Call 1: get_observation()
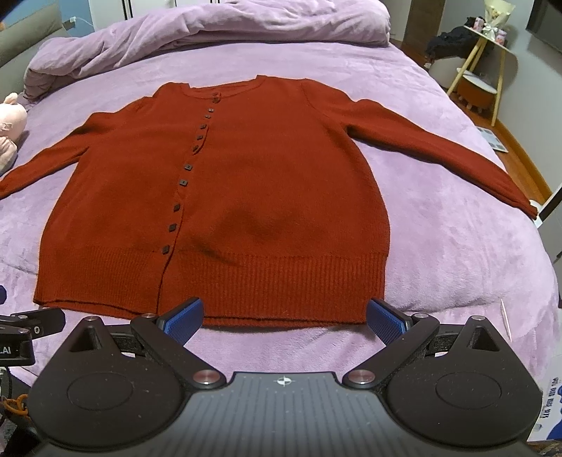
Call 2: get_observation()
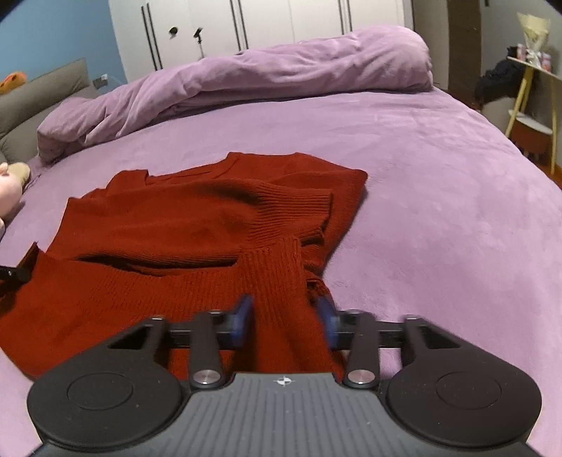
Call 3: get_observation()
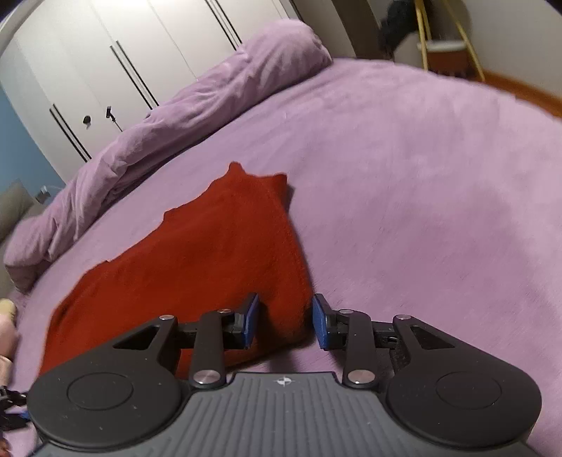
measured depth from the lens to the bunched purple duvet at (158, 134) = 25.4 inches
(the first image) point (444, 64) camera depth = 62.8 inches
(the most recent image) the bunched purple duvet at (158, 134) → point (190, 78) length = 56.1 inches
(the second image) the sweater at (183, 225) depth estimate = 10.1 inches
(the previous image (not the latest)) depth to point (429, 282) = 6.8 inches
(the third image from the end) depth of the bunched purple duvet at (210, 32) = 27.7 inches
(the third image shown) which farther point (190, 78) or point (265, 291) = point (190, 78)
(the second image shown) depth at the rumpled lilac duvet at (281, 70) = 24.4 inches
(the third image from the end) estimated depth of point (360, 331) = 9.6 inches
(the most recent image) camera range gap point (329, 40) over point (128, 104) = 43.1 inches
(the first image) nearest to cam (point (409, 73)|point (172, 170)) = point (172, 170)
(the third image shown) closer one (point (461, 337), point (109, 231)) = point (461, 337)
